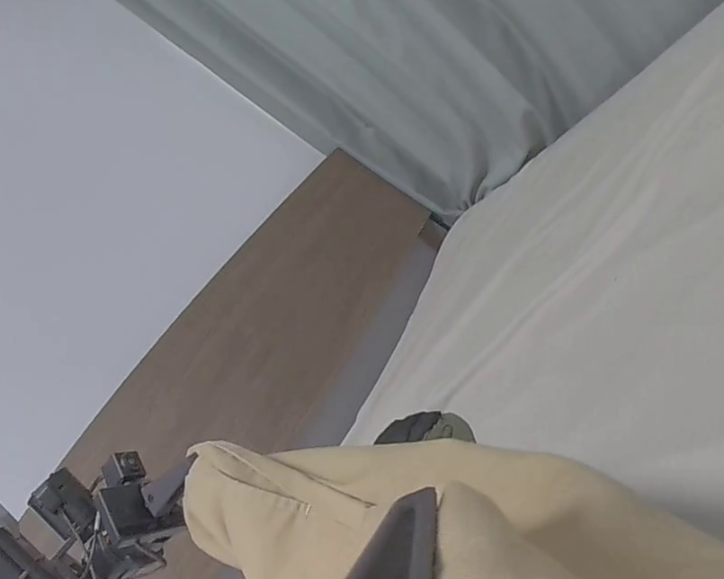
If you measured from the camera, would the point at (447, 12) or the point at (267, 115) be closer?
the point at (447, 12)
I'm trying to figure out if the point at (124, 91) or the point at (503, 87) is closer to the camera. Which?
the point at (503, 87)
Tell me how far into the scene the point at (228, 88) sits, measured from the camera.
1.54 m
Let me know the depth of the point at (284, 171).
1.50 m
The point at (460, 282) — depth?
1.07 m
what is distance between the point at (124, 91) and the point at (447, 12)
1.05 m
